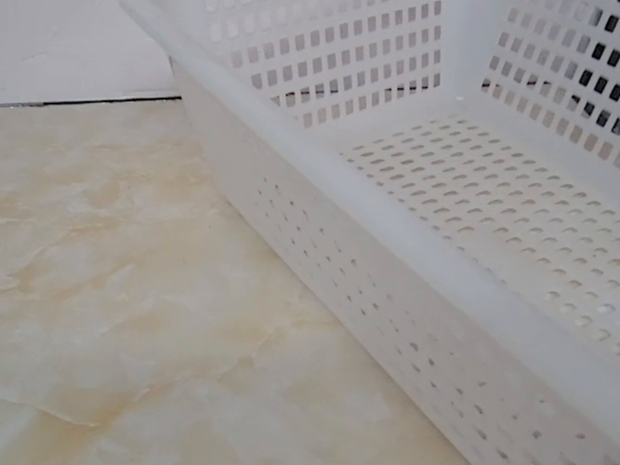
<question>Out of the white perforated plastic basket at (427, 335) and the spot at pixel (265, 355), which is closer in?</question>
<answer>The white perforated plastic basket at (427, 335).</answer>
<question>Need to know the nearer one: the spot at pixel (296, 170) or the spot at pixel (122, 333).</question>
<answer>The spot at pixel (296, 170).</answer>
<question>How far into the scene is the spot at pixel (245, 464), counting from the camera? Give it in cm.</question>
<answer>22.8 centimetres.</answer>
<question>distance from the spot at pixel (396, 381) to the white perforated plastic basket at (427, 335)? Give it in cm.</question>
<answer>5.4 centimetres.</answer>
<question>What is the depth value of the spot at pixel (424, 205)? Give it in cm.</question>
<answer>36.4 centimetres.</answer>
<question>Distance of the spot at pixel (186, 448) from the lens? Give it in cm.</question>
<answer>23.1 centimetres.</answer>
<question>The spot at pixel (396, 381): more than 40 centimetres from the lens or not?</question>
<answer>Nope.</answer>
